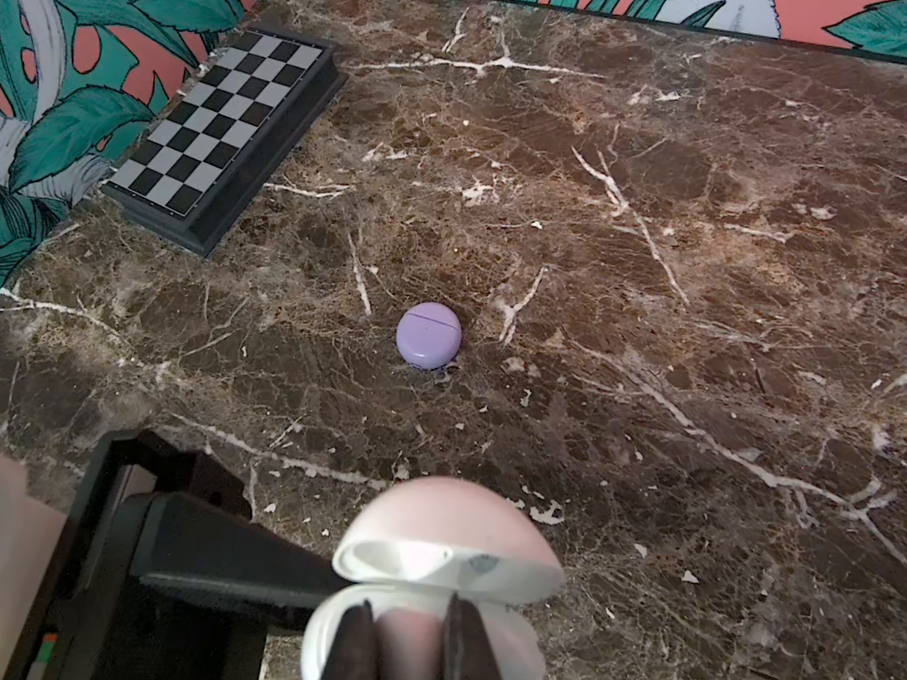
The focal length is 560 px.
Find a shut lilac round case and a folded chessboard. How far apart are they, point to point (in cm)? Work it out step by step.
Shut lilac round case: pixel (427, 336), depth: about 41.4 cm
Folded chessboard: pixel (229, 136), depth: about 54.5 cm
Gap in the image plane: about 26.0 cm
Depth gap = 54.5 - 41.4 = 13.1 cm
Straight-line distance = sqrt(gap in the image plane^2 + depth gap^2) = sqrt(26.0^2 + 13.1^2) = 29.1 cm
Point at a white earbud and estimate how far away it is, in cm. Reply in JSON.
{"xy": [409, 667], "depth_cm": 10.0}
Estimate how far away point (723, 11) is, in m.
0.55
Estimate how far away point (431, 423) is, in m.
0.40
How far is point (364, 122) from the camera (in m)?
0.57
